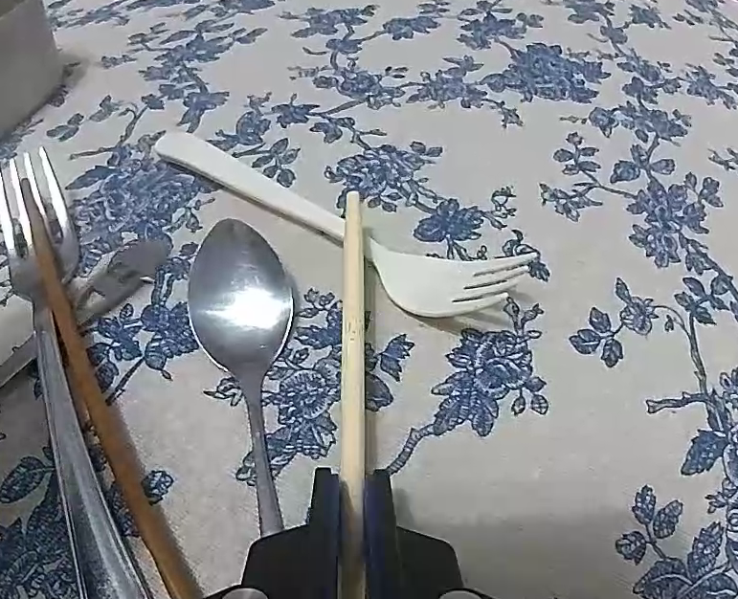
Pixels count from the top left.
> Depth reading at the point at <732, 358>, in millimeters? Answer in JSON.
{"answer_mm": 162}
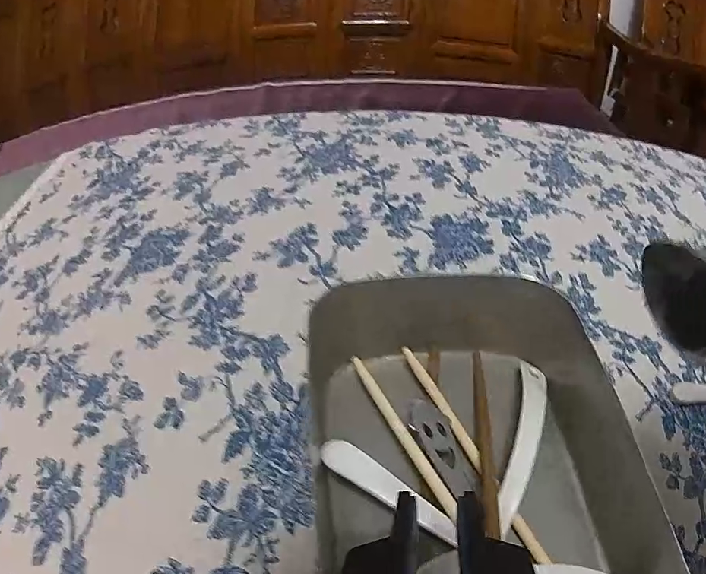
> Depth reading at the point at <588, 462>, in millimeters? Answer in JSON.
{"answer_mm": 181}
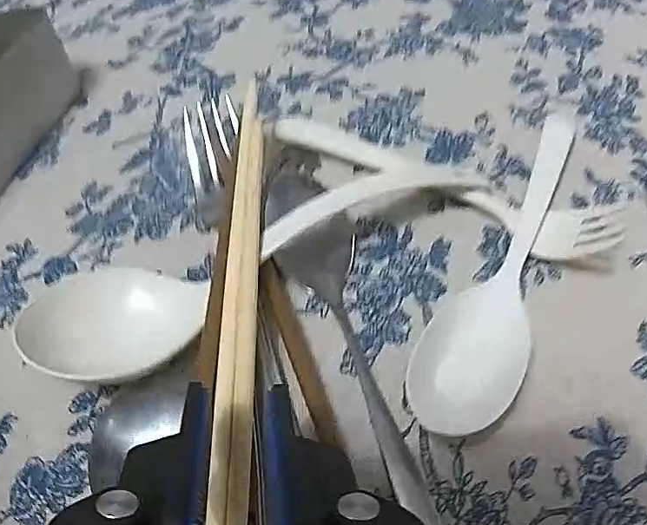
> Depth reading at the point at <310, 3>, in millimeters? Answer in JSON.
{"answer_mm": 304}
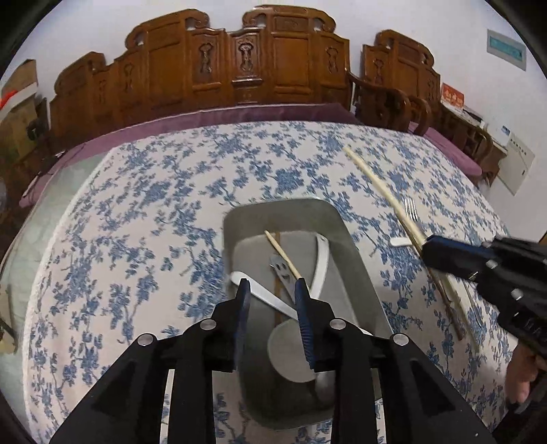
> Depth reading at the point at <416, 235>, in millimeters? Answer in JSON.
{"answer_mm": 119}
